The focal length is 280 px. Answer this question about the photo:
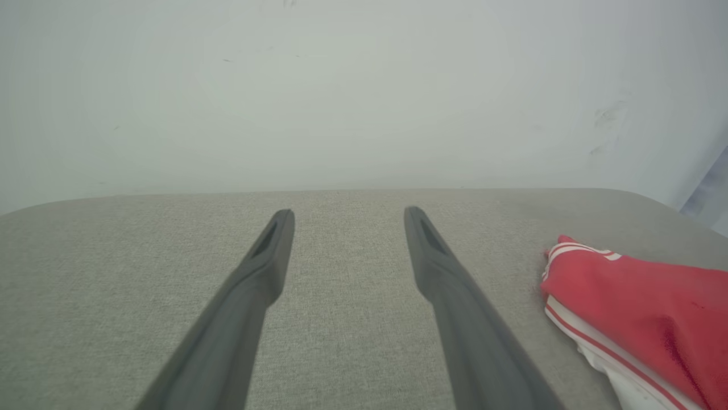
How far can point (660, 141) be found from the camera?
0.71 m

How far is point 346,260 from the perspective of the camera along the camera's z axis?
0.922ft

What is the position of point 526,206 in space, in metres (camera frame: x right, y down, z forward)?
(0.251, 0.016, 0.417)

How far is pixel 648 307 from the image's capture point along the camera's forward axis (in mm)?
181

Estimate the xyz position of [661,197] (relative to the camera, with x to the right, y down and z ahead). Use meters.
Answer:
(0.958, 0.004, 0.832)

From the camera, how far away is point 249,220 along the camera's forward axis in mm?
337

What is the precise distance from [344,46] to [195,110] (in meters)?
0.29

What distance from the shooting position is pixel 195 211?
0.35 metres

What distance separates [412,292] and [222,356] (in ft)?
0.70

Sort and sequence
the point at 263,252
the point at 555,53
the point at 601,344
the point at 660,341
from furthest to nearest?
the point at 555,53, the point at 601,344, the point at 660,341, the point at 263,252

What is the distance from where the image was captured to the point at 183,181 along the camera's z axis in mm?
546

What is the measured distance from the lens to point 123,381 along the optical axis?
0.17 metres

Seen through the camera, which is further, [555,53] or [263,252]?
[555,53]

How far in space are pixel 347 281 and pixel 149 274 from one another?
7.08 inches

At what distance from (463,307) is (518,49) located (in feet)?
2.07

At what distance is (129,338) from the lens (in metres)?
0.20

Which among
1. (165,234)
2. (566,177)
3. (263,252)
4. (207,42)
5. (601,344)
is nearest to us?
(263,252)

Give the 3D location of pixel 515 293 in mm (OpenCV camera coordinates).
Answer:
(145, 91, 258)

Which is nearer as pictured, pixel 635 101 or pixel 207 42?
pixel 207 42

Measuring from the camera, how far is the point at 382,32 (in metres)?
0.48

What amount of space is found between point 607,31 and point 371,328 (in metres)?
0.75

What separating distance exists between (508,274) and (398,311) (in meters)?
0.13
